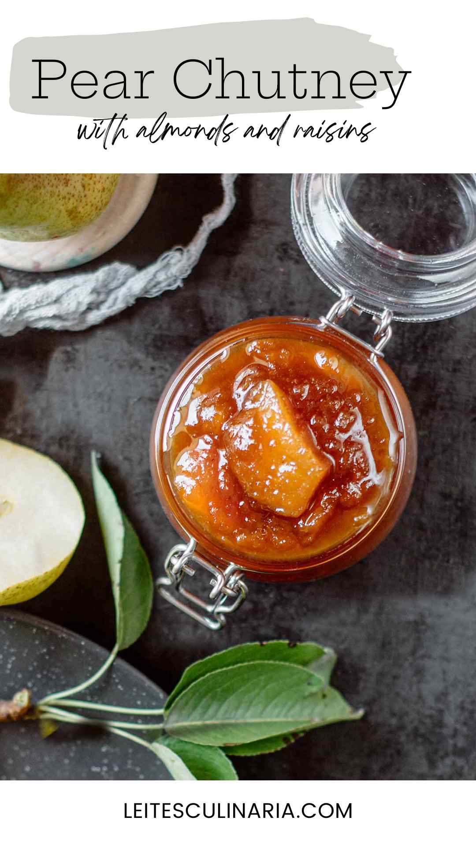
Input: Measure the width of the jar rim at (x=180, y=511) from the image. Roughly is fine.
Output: ~10 centimetres
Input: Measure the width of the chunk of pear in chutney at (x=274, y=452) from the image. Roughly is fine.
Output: ~3 centimetres
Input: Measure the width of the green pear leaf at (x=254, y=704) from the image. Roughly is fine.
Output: ~3 centimetres
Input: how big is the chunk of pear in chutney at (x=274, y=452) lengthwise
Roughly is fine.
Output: ~5 centimetres
